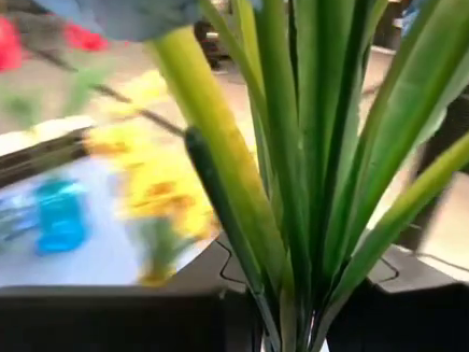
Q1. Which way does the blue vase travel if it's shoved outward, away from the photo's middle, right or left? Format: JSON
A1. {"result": "left"}

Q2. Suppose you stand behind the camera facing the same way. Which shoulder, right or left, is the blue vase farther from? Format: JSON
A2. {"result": "right"}

